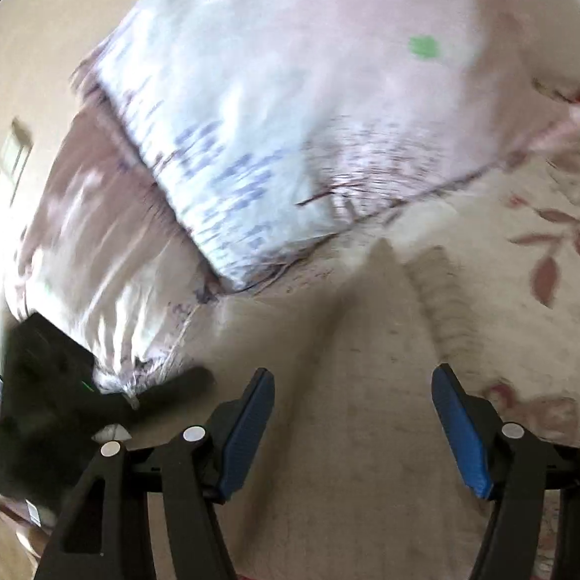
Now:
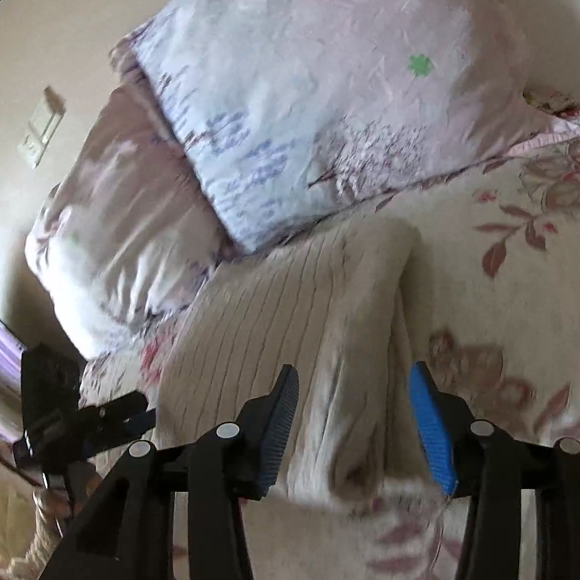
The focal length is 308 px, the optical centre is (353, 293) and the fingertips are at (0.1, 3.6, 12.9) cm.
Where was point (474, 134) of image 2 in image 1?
[492, 128]
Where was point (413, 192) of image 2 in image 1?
[427, 202]
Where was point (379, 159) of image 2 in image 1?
[384, 165]
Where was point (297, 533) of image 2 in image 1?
out of view
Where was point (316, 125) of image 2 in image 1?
[304, 130]
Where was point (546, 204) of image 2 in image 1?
out of view
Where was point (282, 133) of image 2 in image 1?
[264, 144]
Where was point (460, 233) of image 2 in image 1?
[496, 248]
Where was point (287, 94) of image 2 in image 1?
[266, 96]
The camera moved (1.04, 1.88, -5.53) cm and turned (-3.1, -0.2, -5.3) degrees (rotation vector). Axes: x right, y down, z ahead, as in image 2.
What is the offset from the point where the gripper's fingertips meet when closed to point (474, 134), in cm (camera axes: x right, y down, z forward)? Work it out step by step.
Same point in image 1: (492, 128)
Lens distortion: too large to triangulate
Estimated depth ≈ 26.2 cm
Right of the camera ≈ 12.1 cm
Down from the camera ≈ -15.9 cm
Offset = (right, down, depth) - fingertips = (12.1, -15.9, 26.2) - (0.1, 3.6, 12.9) = (12.0, -19.5, 13.3) cm
Would the fingertips close on that exact spot? no
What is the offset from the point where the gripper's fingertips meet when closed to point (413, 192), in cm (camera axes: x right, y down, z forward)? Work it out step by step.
Same point in image 1: (427, 202)
Lens distortion: small
Corrected for the turn = (427, 202) rotated by (3.1, 0.2, 5.3) degrees = (438, 191)
Shift in x = 438 - 413 = 25 px
Pixels from centre = 438 - 353 = 85 px
Depth = (focal length * move right - pixels from centre * move ahead) / shift = (308 * 1.04 - 85 * (-5.53)) / 25 = (320.32 - (-470.05)) / 25 = 790.37 / 25 = 31.6 cm
Right of the camera ≈ 6.5 cm
Down from the camera ≈ -10.9 cm
Offset = (right, down, depth) - fingertips = (6.5, -10.9, 31.6) - (0.1, 3.6, 12.9) = (6.4, -14.5, 18.7) cm
Would the fingertips close on that exact spot? no
